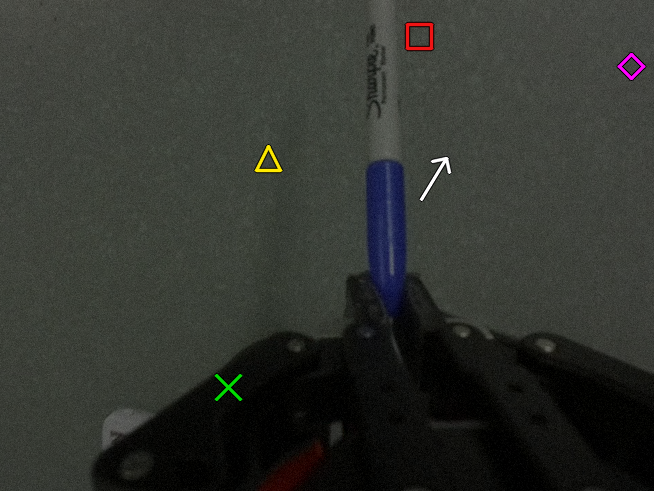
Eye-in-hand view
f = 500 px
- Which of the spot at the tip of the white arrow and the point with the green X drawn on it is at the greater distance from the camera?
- the spot at the tip of the white arrow
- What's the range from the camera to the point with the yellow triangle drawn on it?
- 32.2 cm
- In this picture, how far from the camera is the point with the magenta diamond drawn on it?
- 28.5 cm
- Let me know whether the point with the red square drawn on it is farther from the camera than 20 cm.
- yes
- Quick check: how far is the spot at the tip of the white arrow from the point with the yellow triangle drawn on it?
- 11.1 cm
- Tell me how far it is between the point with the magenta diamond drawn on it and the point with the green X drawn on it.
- 29.0 cm
